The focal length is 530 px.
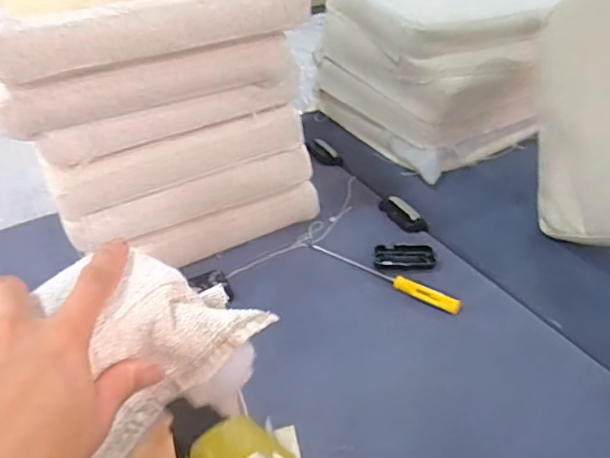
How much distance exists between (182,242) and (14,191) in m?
0.719

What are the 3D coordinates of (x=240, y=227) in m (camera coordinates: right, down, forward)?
(-0.124, -0.002, 1.036)

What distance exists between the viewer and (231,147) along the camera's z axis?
3.180ft

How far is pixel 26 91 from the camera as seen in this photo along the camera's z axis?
2.405 feet

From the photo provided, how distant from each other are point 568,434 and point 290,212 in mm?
606

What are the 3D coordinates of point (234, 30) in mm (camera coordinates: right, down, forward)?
(-104, -292, 788)

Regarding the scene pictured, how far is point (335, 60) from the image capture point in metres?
1.349

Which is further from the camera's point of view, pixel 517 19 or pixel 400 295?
pixel 517 19

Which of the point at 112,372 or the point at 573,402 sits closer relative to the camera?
the point at 112,372

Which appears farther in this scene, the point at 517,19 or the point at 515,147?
the point at 515,147

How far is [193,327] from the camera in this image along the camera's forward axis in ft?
1.155

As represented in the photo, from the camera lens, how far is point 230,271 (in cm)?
99.7

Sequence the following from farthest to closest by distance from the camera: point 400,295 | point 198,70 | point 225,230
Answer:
point 225,230 > point 400,295 > point 198,70

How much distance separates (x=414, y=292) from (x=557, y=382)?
25.5 centimetres

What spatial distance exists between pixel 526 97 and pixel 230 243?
0.780 meters

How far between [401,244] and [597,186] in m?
0.349

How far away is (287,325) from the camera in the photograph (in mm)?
937

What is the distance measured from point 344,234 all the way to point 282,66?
0.349 metres

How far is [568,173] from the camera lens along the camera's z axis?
0.931 m

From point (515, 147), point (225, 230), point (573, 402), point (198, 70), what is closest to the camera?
point (573, 402)

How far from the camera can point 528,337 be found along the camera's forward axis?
2.763 ft

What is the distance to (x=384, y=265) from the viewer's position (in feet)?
3.265

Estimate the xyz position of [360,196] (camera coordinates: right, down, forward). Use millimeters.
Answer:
(121, -70, 1156)
